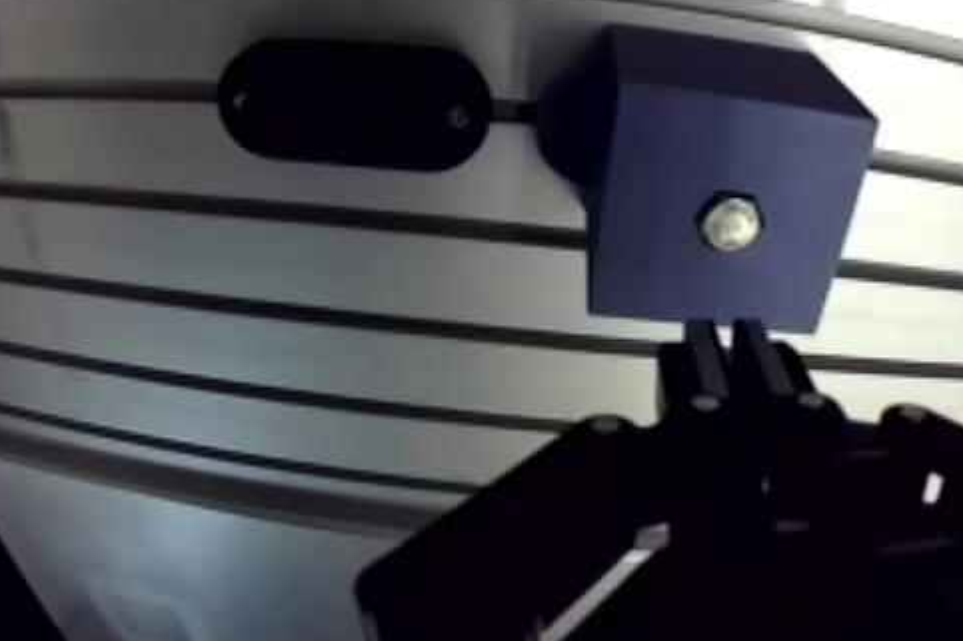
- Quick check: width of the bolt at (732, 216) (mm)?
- Just about 18 mm.
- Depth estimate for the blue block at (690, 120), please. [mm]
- The camera is 203 mm from the blue block at (690, 120).
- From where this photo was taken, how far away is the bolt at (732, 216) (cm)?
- 21.7 cm.
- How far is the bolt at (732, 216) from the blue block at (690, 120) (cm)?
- ~3.2 cm
